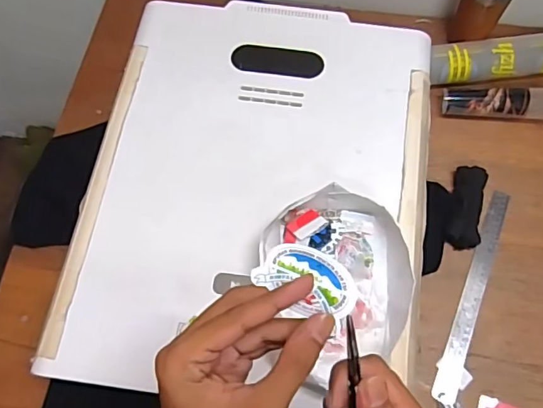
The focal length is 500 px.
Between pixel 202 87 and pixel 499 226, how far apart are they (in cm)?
48.2

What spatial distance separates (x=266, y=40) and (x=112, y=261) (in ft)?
1.153

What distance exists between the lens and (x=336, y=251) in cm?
55.0

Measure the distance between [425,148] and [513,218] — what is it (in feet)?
0.776

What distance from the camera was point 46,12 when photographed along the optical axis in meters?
2.009

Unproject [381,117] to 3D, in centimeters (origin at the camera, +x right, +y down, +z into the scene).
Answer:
(14.0, -11.0, 62.5)

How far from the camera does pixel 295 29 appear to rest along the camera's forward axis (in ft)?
2.242

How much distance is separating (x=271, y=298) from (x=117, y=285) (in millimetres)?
338

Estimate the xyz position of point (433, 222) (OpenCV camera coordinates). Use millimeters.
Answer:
(244, 27, 739)

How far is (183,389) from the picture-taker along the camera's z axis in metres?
0.282

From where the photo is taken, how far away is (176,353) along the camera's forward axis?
288 mm

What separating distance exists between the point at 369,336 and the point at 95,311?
0.994 feet

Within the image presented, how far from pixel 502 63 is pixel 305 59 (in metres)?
0.370

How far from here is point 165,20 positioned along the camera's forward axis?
0.697m

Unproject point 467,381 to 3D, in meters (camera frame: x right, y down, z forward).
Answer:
(0.267, 0.241, 0.668)

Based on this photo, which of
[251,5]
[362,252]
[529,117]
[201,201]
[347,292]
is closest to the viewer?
[347,292]

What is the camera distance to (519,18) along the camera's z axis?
96.4 cm

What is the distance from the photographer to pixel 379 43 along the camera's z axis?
659mm

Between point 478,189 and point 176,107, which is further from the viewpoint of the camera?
point 478,189

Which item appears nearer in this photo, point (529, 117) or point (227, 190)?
point (227, 190)

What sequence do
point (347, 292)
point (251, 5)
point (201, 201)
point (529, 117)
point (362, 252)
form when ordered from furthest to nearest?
point (529, 117)
point (251, 5)
point (201, 201)
point (362, 252)
point (347, 292)

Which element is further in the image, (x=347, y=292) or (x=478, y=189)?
(x=478, y=189)

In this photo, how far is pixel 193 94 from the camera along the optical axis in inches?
25.85
